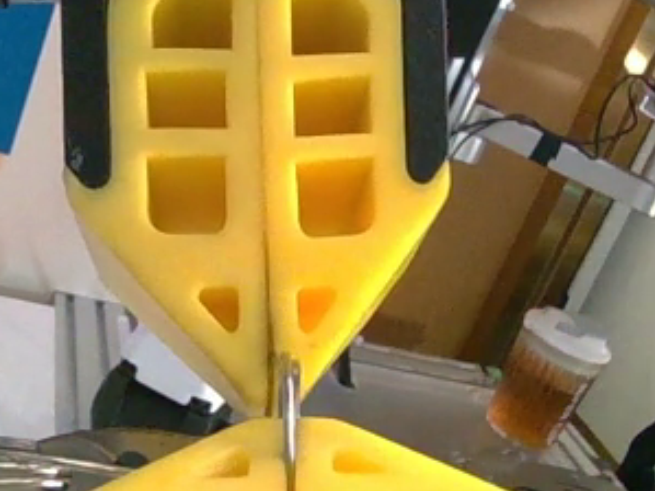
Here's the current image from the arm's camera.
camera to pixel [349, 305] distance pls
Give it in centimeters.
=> 11.2
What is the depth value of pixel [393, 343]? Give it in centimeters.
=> 121.7
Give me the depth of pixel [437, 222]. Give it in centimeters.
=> 115.7
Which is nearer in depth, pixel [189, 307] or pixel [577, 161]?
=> pixel [189, 307]
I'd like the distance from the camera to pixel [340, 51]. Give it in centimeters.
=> 12.0
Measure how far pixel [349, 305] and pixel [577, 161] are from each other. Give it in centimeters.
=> 74.1
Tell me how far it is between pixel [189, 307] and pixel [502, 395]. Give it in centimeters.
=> 85.5
